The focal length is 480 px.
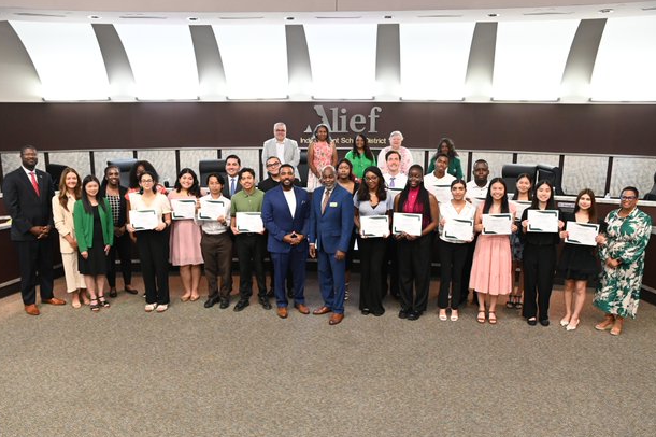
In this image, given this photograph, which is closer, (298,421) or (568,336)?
(298,421)

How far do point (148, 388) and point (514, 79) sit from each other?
1042 cm

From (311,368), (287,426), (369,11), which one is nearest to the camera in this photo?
(287,426)

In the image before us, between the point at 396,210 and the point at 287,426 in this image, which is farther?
the point at 396,210

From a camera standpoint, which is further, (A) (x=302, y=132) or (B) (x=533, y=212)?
(A) (x=302, y=132)

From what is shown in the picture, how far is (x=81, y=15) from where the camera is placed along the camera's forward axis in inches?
284

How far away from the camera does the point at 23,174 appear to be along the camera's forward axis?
5406mm

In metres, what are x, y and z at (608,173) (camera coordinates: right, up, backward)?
(6.35, 1.01, -10.89)

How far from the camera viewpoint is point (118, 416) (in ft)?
11.8

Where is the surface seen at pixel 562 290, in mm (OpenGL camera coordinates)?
(3176, -967, -6484)

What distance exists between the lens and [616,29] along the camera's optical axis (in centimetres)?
1020

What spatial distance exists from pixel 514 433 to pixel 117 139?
10.9 metres

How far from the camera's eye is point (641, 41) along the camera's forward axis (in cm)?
1022

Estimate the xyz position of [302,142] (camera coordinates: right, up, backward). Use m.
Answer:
(-0.63, 1.87, -11.71)

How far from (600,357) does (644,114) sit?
828 cm

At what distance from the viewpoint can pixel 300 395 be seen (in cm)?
388

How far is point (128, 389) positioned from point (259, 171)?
8.27m

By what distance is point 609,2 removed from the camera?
6.56 m

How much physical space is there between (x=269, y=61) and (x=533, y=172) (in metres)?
6.80

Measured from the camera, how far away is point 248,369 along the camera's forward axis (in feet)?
14.0

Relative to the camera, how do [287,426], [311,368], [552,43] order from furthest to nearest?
[552,43] → [311,368] → [287,426]

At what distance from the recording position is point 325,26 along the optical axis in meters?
10.9

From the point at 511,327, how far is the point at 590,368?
0.96 m
